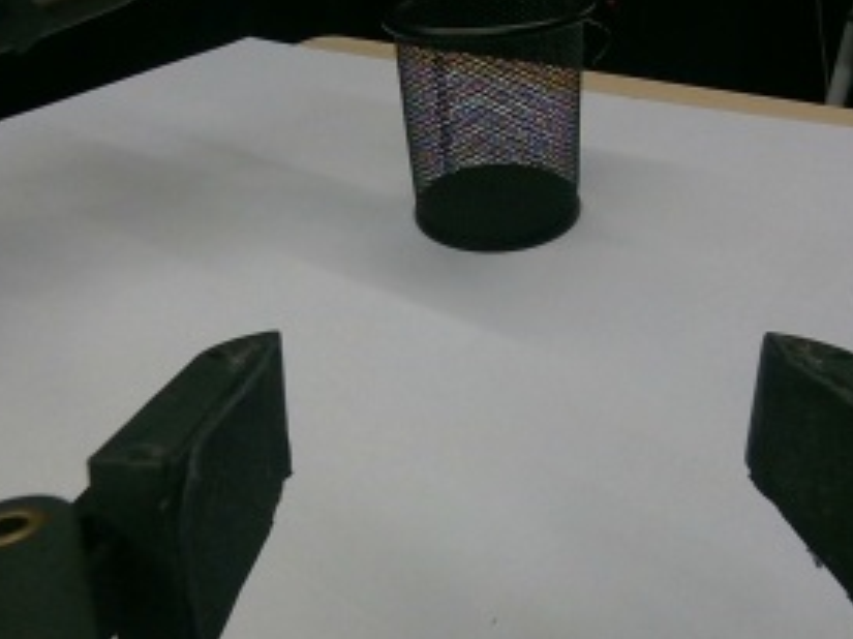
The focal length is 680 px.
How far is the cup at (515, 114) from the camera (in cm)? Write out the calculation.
Physical span ≈ 7.5 cm
Opposite edges: (404, 114), (578, 114)
Span in the image = 578 − 404 = 174 px
Distance = focal length × physical span / span in the image = 680 × 7.5 / 174 = 29.3 cm
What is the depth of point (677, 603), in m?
0.173
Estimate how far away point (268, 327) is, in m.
0.279
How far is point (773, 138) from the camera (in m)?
0.388
